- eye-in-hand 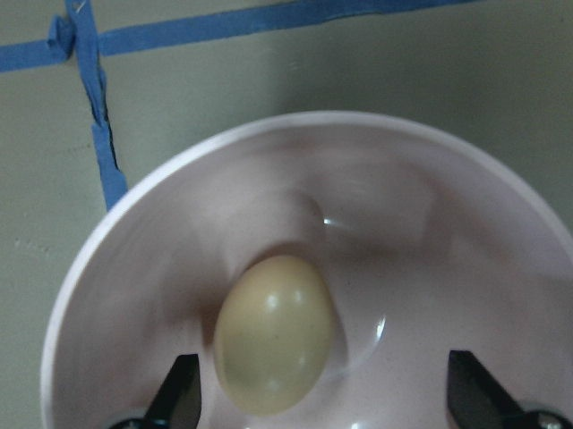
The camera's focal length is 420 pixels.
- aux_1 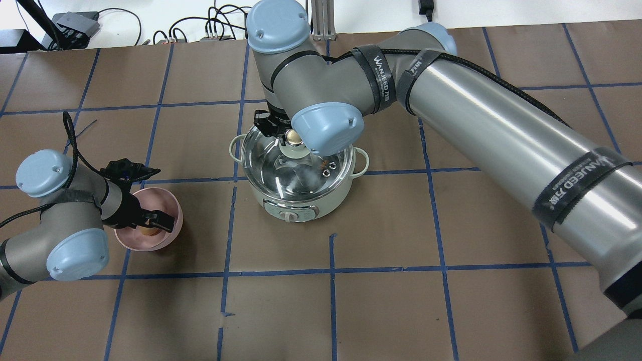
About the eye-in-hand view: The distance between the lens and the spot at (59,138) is 16.7 cm.
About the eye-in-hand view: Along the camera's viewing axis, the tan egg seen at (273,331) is 14.6 cm out.
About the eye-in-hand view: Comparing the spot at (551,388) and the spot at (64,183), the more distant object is the spot at (64,183).
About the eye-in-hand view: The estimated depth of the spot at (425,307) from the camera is 16.3 cm.
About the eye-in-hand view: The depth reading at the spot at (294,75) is 16.8 cm.
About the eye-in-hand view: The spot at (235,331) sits 14.9 cm from the camera.
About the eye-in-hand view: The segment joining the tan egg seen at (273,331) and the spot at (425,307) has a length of 6.1 cm.
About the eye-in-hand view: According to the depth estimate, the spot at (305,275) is 15.2 cm from the camera.
